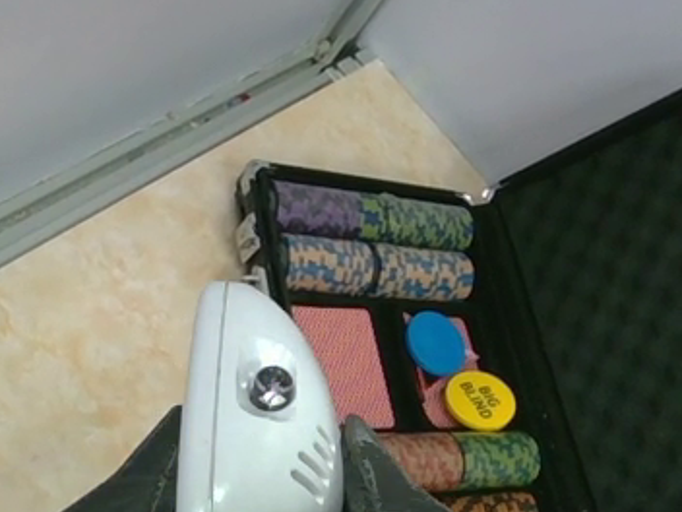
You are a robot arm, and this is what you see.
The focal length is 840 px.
pixel (74, 410) camera depth (inches) = 18.9
pixel (345, 55) camera distance (inches) = 32.0
Euclidean distance pixel (171, 66) to pixel (345, 55) (inches) = 9.7
